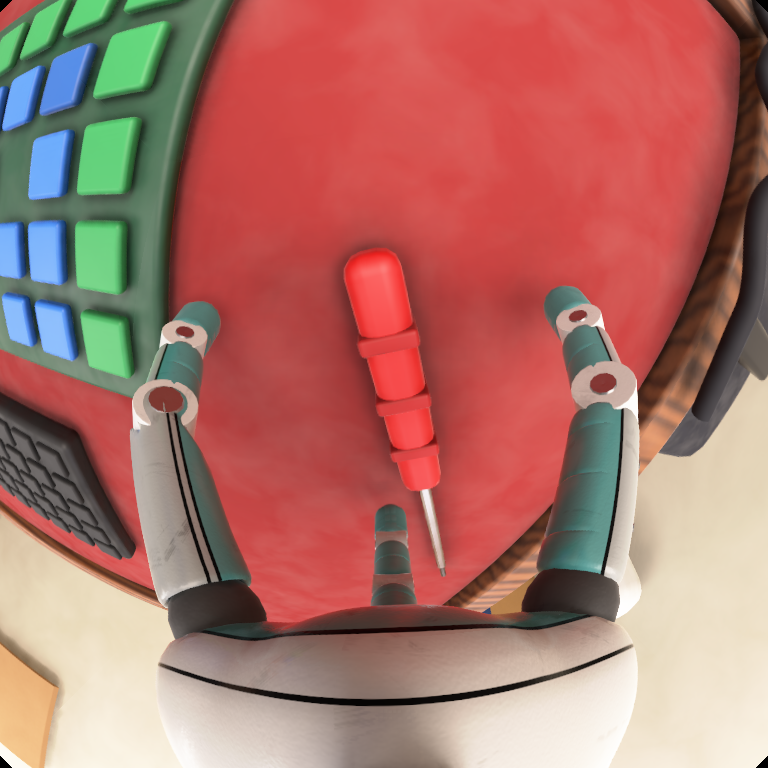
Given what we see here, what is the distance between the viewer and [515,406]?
0.552 feet

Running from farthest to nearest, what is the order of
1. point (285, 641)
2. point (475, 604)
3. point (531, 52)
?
point (475, 604) → point (531, 52) → point (285, 641)

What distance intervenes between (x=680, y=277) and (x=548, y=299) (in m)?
0.12

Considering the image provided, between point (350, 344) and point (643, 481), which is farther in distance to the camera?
point (643, 481)

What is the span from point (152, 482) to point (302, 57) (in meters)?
0.15

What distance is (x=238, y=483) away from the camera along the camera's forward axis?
0.653 feet

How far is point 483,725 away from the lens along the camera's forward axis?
0.050 ft

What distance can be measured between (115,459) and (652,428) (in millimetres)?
395

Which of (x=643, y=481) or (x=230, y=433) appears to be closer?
(x=230, y=433)

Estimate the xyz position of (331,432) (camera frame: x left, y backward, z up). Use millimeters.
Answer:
(29, -175, -27)

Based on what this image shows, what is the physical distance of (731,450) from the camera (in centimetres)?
55.7

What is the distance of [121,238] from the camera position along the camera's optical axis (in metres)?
0.10

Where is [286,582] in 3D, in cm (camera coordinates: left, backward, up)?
(10.5, -29.1, -21.4)

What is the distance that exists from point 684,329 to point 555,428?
0.359 ft

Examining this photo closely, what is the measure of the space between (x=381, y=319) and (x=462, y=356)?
0.172 feet

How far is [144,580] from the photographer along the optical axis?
13.74 inches

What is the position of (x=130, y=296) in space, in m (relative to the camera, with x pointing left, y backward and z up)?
(0.119, -0.115, 0.041)

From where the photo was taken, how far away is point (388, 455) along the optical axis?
0.18 metres

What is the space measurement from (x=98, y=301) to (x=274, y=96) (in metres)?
0.13

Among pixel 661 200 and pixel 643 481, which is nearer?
pixel 661 200

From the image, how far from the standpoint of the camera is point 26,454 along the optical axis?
0.506 ft

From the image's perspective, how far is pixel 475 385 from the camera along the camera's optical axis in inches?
6.31

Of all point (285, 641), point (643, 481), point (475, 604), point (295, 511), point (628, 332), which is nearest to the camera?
point (285, 641)
